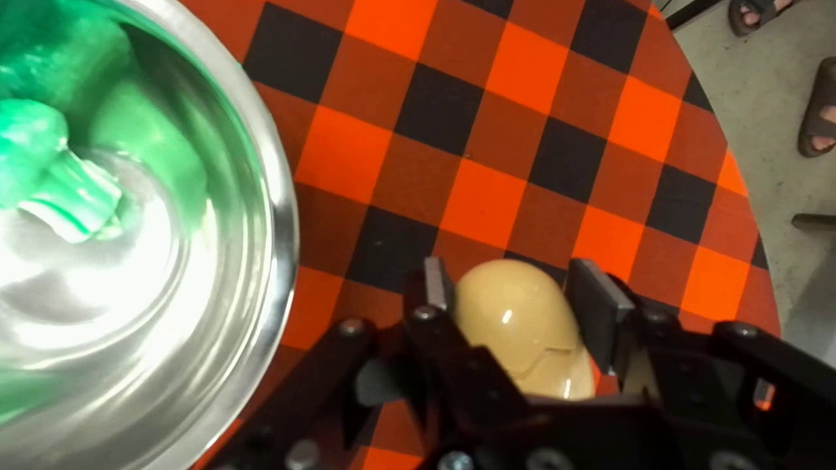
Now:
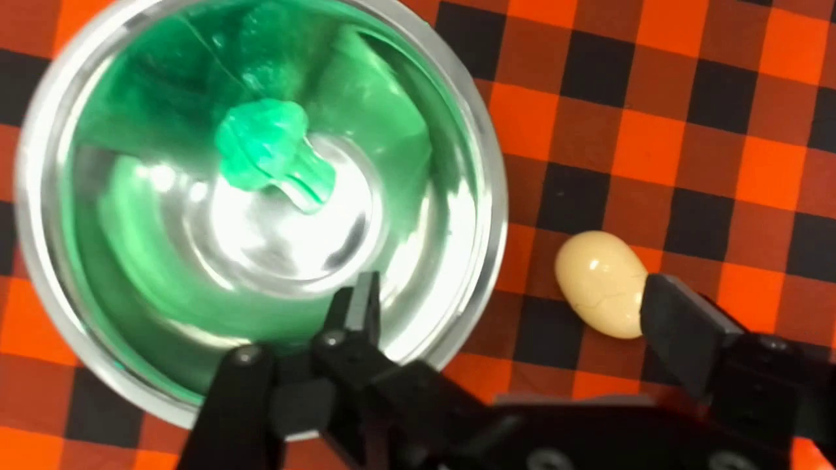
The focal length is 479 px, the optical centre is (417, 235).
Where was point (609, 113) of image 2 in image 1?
[445, 160]
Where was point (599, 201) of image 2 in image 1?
[422, 256]
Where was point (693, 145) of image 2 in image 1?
[532, 208]
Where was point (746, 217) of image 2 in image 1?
hidden
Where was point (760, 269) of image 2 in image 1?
hidden
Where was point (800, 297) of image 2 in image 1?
hidden
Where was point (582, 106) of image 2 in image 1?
[417, 148]
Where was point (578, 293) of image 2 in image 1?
hidden
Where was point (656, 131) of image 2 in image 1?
[494, 187]
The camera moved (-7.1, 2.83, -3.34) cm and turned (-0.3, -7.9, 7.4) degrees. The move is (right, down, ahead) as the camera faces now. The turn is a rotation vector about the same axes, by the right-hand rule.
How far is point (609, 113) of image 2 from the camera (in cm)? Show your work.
In image 1: (445, 160)
Lens distortion: small
With the camera's turn undone = (445, 160) rotated by (0.3, 7.9, -7.4) degrees = (502, 149)
Disparity in x = 502 − 609 = -107 px
Pixels from centre = 502 − 417 = 85 px
Depth = (focal length × move right − pixels from centre × move ahead) / disparity = (479 × (-7.1) − 85 × (-3.34)) / (-107) = (-3400.9 − (-283.9)) / (-107) = -3117 / (-107) = 29.1 cm
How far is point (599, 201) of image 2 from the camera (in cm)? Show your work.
In image 1: (422, 256)
Lens distortion: small
With the camera's turn undone = (422, 256) rotated by (0.3, 7.9, -7.4) degrees = (491, 249)
Disparity in x = 491 − 599 = -108 px
Pixels from centre = 491 − 417 = 74 px
Depth = (focal length × move right − pixels from centre × move ahead) / disparity = (479 × (-7.1) − 74 × (-3.34)) / (-108) = (-3400.9 − (-247.16)) / (-108) = -3153.74 / (-108) = 29.2 cm
